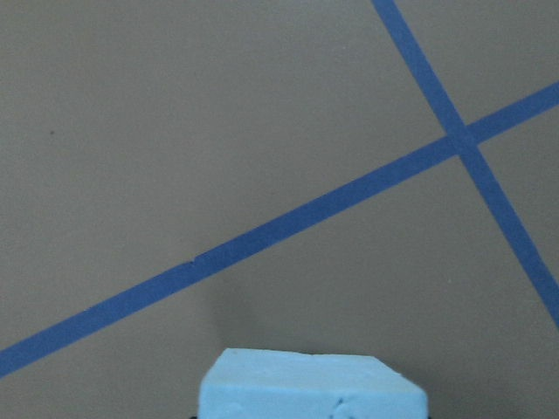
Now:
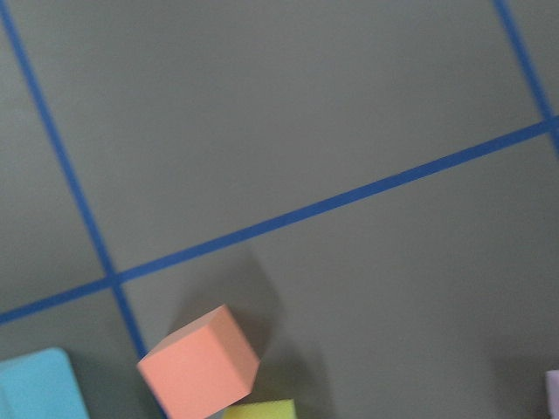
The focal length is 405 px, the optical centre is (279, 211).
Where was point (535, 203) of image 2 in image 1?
[538, 237]
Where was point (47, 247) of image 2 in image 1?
out of view
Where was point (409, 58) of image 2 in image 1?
out of view
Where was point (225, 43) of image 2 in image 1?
out of view
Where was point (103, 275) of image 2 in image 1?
out of view
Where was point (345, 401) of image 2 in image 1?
out of view
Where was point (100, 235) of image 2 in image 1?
out of view
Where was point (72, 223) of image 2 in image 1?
out of view
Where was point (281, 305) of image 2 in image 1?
out of view
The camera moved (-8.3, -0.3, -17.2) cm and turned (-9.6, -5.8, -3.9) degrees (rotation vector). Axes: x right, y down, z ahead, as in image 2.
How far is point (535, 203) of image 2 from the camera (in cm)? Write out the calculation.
Same point in image 1: (538, 237)
Lens distortion: small
Corrected for the turn = (538, 237) rotated by (9.6, 5.8, 3.9) degrees = (600, 189)
Disparity in x = 600 - 535 = 65 px
Pixels from centre = 600 - 279 = 321 px
Depth = (focal length * move right - pixels from centre * move ahead) / disparity = (405 * (-8.3) - 321 * (-17.2)) / 65 = (-3361.5 - (-5521.2)) / 65 = 2159.7 / 65 = 33.2 cm
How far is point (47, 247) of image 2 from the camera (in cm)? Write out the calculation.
Same point in image 1: out of view, so can't triangulate
Estimated depth ~ 36.6 cm
